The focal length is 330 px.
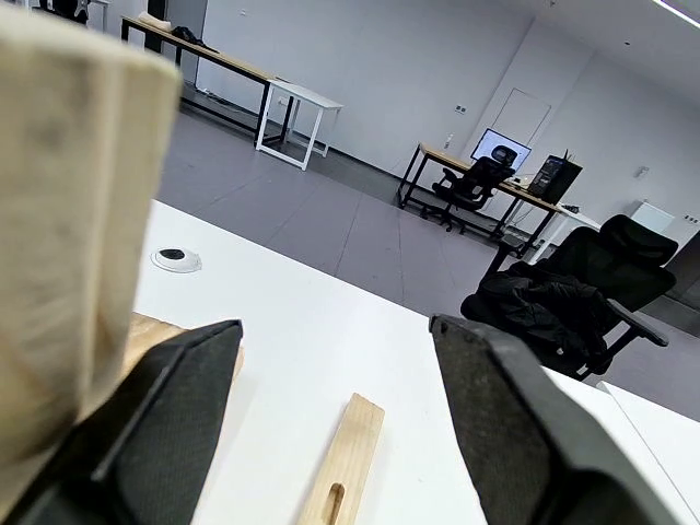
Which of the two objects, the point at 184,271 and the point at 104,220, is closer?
the point at 104,220

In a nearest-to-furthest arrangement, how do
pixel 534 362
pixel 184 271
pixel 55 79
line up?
pixel 55 79 < pixel 534 362 < pixel 184 271

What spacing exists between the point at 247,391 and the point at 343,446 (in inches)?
3.90

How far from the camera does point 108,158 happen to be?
50 millimetres

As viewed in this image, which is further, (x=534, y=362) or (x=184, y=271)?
(x=184, y=271)

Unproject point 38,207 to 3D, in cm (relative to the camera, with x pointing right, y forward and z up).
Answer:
(-4.1, 4.4, 1.1)

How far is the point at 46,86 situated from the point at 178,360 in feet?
0.157

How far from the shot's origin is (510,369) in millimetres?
63

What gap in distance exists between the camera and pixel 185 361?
2.68 inches

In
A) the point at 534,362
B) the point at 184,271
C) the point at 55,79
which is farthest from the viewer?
the point at 184,271

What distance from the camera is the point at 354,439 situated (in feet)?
0.917

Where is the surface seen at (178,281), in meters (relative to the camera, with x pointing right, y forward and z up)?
(-0.199, 0.394, 0.005)

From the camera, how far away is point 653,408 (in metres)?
0.591

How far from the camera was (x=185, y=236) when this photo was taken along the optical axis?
0.474 meters

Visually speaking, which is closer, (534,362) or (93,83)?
(93,83)

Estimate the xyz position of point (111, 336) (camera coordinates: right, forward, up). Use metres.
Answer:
(-0.045, 0.063, -0.009)

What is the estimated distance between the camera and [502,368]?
0.064m

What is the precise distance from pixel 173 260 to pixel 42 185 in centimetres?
41.8

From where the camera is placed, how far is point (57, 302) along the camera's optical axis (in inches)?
2.02

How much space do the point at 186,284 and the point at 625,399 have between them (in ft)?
2.425

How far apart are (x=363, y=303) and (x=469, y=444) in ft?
1.377

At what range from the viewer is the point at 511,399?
6.0 cm

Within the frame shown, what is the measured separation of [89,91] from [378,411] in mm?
310
